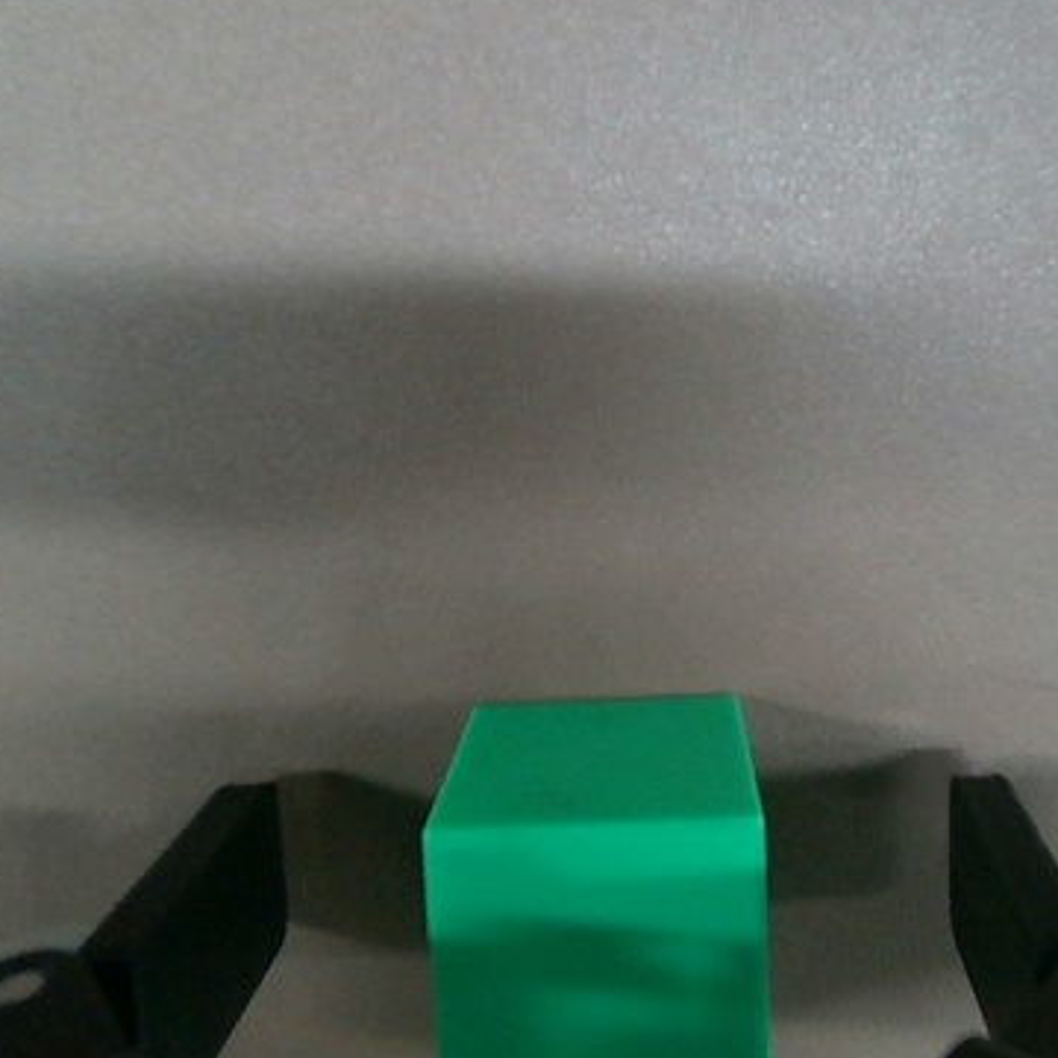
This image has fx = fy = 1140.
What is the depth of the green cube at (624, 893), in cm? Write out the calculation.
Actual size ~ 3.3 cm
Edges: (428, 898), (766, 890)
Apparent size = sqrt((766 - 428)**2 + (898 - 890)**2) = 338 px
Distance = focal length * actual size / apparent size = 1140 * 3.3 / 338 = 11.1 cm
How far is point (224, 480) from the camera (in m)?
0.14
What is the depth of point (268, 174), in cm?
13.4
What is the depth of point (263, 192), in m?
0.13
